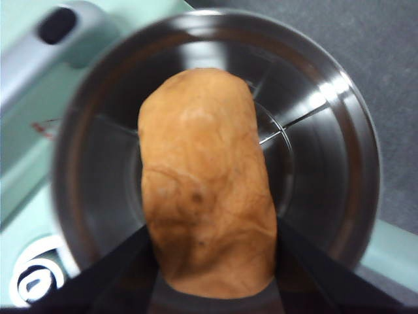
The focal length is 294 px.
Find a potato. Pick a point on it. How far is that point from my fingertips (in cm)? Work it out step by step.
Where the fingertips would meet: at (216, 226), depth ≈ 12.3 cm
Potato: at (205, 182), depth ≈ 9.6 cm
Forward = object depth - fingertip depth = 9.6 - 12.3 = -2.7 cm
Right of the fingertips ≈ -0.4 cm
Down from the fingertips ≈ -2.1 cm
Total distance = sqrt(forward^2 + right^2 + down^2) = sqrt((-2.7)^2 + (-0.4)^2 + (-2.1)^2) = 3.4 cm
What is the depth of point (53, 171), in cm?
13.0
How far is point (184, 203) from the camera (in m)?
0.095
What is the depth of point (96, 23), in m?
0.161
